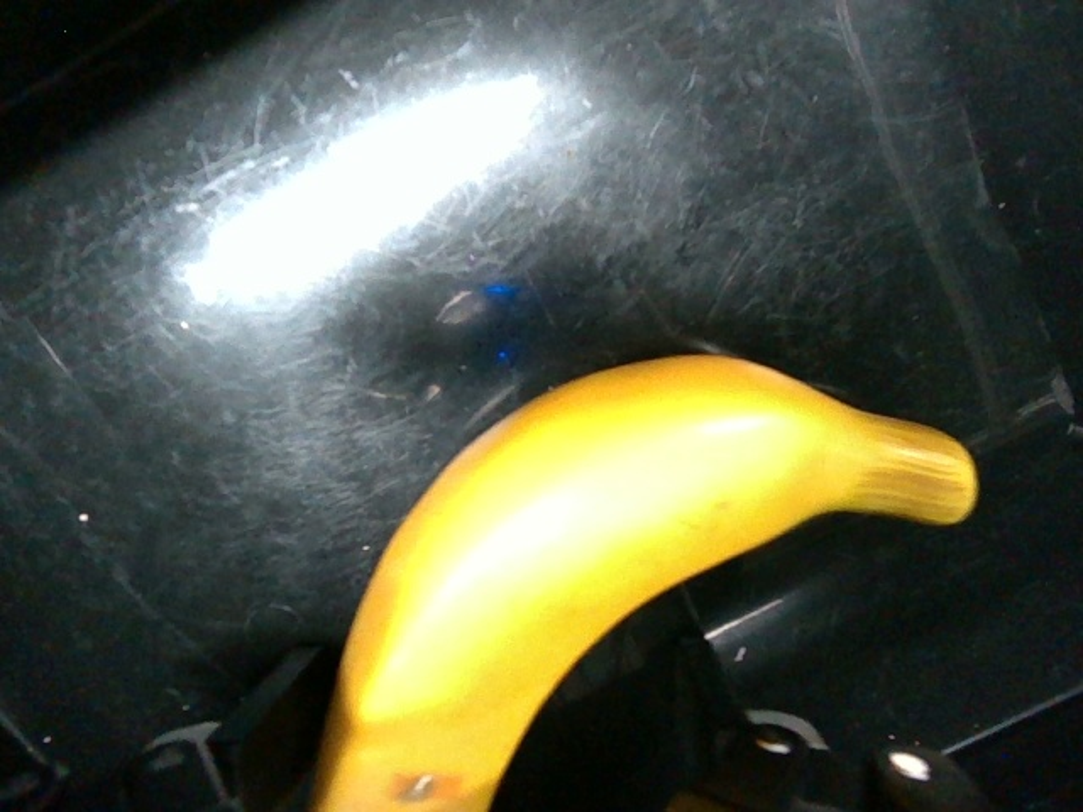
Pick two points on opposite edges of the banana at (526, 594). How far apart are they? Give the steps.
Actual size ≈ 10.9 cm
Opposite edges: (330, 715), (841, 403)
Size in the image = √((841 - 330)² + (715 - 403)²) = 599 px
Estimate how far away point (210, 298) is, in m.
0.127
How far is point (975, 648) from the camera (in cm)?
15.1
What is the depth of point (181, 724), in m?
0.148
